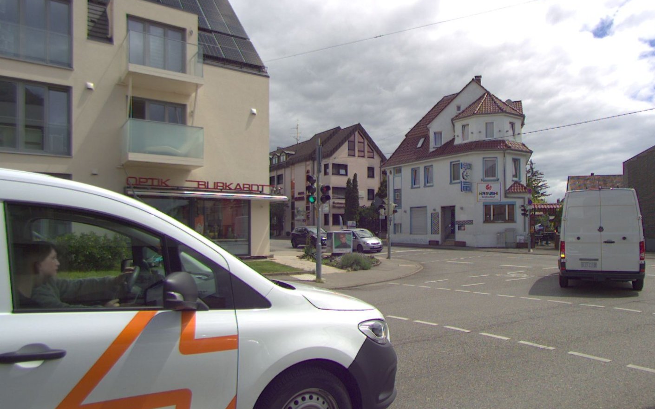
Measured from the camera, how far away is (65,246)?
240cm

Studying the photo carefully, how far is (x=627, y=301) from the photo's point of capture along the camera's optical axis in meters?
8.80

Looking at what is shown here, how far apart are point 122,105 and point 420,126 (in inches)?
1201

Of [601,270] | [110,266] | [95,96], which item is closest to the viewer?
[110,266]

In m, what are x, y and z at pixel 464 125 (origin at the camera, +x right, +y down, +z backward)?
(11.29, -6.28, -36.99)

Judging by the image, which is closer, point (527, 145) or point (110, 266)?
point (110, 266)

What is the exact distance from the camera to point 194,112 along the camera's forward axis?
58.8 ft

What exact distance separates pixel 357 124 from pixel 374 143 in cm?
338

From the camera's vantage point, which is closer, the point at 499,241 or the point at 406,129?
the point at 499,241

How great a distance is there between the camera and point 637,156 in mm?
37107

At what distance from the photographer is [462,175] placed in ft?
116

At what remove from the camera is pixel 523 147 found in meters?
35.4

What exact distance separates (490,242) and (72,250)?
35228 millimetres

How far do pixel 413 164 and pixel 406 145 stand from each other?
2398 mm

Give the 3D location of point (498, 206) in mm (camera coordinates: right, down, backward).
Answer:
(13377, 121, -34763)

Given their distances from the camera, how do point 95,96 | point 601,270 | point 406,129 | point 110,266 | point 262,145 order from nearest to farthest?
1. point 110,266
2. point 601,270
3. point 95,96
4. point 262,145
5. point 406,129

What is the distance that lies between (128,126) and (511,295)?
12497mm

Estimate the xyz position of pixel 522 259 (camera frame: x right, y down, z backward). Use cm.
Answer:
(851, 231, -1922)

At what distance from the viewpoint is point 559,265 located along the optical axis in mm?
10925

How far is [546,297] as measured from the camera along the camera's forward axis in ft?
31.0

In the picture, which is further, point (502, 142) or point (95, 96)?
point (502, 142)

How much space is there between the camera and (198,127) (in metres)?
16.5

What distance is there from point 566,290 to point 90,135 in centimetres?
1529
